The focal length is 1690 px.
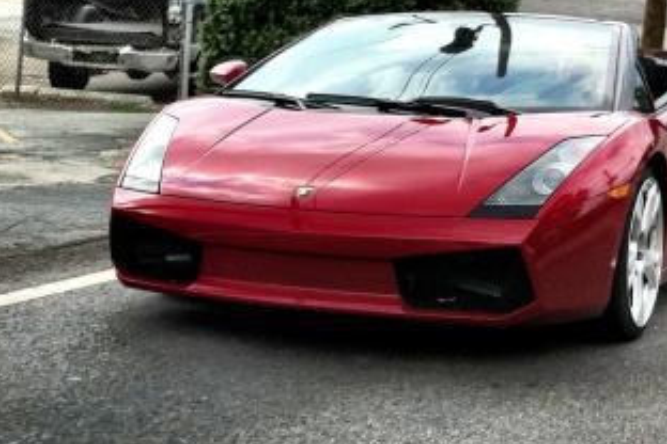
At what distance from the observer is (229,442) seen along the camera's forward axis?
16.8 ft

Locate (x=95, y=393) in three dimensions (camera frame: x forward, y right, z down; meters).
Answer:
(5.61, -0.79, 0.57)

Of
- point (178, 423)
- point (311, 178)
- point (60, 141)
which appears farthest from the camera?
point (60, 141)

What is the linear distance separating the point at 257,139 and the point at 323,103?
55cm

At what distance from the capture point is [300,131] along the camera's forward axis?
6604mm

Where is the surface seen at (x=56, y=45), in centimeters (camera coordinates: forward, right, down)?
(1676, -276, -176)

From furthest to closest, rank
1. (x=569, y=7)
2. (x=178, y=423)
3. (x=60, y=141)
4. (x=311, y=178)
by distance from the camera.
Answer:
(x=569, y=7), (x=60, y=141), (x=311, y=178), (x=178, y=423)

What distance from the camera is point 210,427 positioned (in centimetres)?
526

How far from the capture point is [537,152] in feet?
20.8

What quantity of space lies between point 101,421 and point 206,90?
9936 millimetres

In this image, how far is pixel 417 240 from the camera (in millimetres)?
6047

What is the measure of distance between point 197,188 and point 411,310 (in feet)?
3.10

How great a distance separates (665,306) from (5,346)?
3048mm

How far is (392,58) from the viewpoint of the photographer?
24.3 feet

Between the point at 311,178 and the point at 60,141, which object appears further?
the point at 60,141

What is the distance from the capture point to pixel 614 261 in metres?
6.42

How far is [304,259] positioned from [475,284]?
0.63 metres

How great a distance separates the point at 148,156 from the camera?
6681 mm

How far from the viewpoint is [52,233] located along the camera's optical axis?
28.5 ft

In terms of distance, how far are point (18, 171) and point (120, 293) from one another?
4220 millimetres

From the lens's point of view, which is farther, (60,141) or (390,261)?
(60,141)

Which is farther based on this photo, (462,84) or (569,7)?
(569,7)

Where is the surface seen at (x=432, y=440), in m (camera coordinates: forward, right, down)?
(5.25, 0.31, 0.68)
